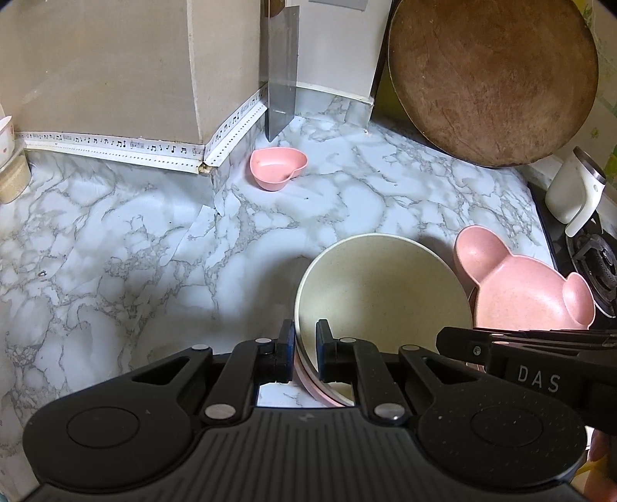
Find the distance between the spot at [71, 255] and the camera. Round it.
26cm.
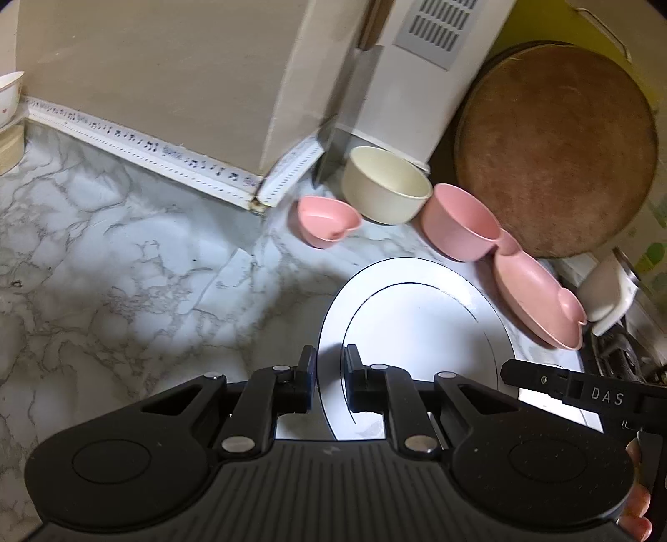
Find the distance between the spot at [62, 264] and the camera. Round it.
21cm.
